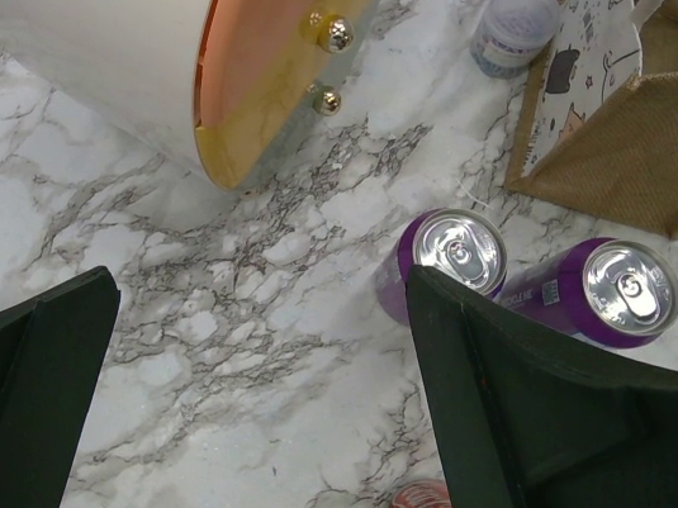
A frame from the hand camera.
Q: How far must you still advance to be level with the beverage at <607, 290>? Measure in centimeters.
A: Roughly 6.0cm.
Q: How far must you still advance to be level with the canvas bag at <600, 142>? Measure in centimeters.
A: Roughly 16.7cm.
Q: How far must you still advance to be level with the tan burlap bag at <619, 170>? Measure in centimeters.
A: Roughly 17.0cm.
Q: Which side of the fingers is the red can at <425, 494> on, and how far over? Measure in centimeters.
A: Right by 9.6cm.
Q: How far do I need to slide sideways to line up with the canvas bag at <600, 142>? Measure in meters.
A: Right by 0.221m.
